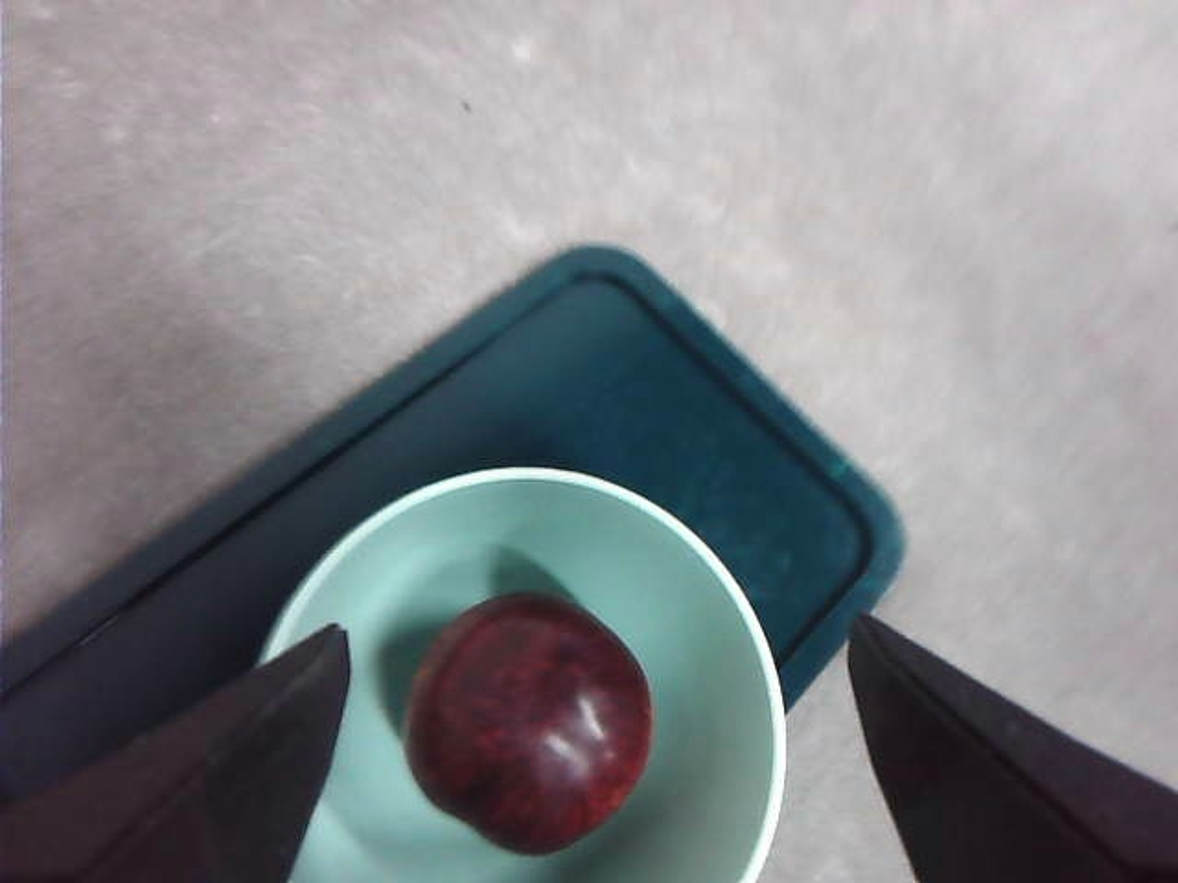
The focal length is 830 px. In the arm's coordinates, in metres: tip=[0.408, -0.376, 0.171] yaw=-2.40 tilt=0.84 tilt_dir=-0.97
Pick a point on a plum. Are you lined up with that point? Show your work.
Plum: pixel (529, 720)
Spot straight below the gripper: (551, 727)
Gap right in the image ≈ -0.006 m
Gap up in the image ≈ 0.001 m
Image right, in the arm's axes = (cos(yaw), sin(yaw)) = (cos(-2.40), sin(-2.40)) = (-0.737, -0.675)
Image up, in the arm's axes = (-sin(yaw), cos(yaw)) = (0.675, -0.737)
Move = gap right · image right + gap up · image up = -0.006 · (-0.737, -0.675) + 0.001 · (0.675, -0.737) = (0.005, 0.003) m
Goal = tip + move = (0.408, -0.376) + (0.005, 0.003) = (0.413, -0.373) m
Length of the move = √(0.005² + 0.003²) = 0.006 m
Lined up (within 0.02 m)? 0.006 < 0.02, so yes
